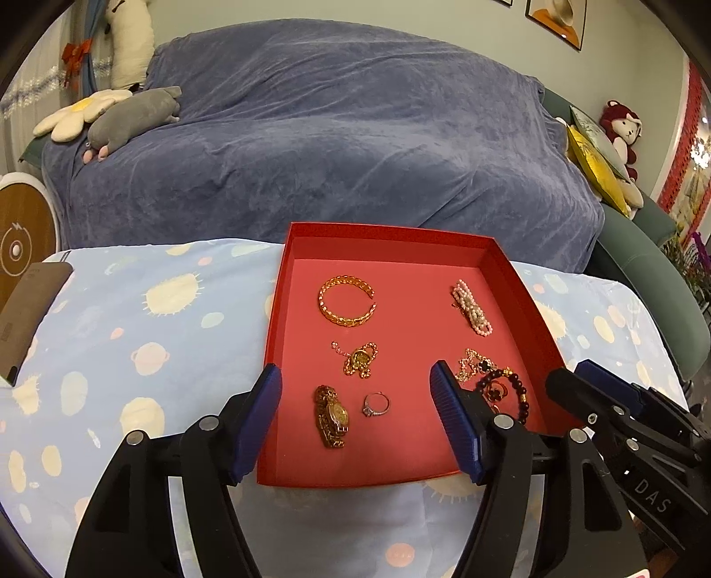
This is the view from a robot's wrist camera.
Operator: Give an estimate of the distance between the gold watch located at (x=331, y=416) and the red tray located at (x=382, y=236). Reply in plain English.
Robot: The 3D distance between the gold watch located at (x=331, y=416) and the red tray located at (x=382, y=236) comes to 195 millimeters.
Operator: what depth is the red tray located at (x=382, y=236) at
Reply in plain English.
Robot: In this image, the depth of the red tray located at (x=382, y=236) is roughly 295 millimeters.
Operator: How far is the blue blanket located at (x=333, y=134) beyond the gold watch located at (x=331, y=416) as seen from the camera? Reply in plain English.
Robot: The range offset of the blue blanket located at (x=333, y=134) beyond the gold watch located at (x=331, y=416) is 499 millimeters.
